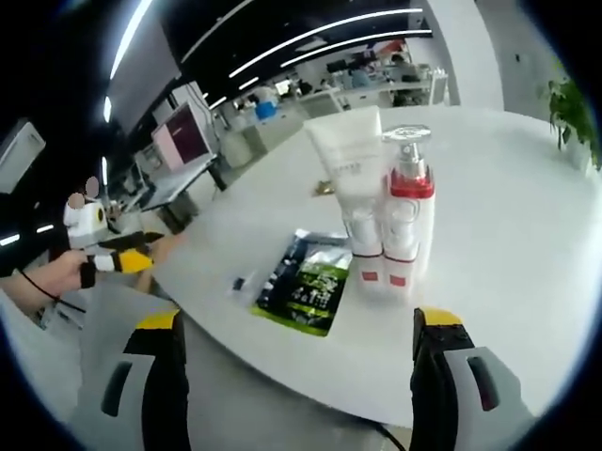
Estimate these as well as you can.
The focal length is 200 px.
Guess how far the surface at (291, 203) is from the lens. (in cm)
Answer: 44.5 centimetres
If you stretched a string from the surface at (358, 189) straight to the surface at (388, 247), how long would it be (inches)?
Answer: 2.1 inches
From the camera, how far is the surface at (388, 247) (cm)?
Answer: 14.4 centimetres
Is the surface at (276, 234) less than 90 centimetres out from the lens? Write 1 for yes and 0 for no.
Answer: 1
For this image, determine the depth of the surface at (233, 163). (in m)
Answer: 3.552 metres
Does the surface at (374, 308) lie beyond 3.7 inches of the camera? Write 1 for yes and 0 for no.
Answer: 1
